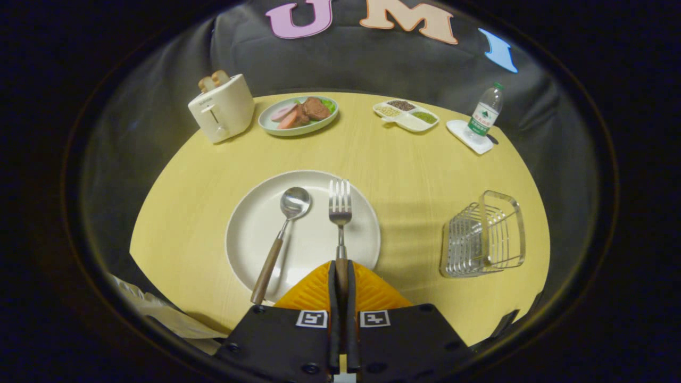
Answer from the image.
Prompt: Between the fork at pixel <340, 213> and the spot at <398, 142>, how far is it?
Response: about 10.9 inches

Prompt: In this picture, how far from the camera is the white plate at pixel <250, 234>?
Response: about 9.4 inches

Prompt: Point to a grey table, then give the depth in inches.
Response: grey table not found

